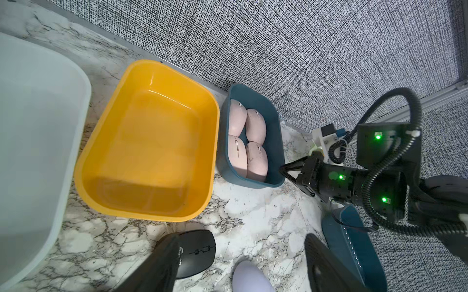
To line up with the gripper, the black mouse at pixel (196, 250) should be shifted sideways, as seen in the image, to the right.
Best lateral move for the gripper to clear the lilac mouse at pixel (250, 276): left.
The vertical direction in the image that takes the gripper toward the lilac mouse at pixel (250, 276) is down.
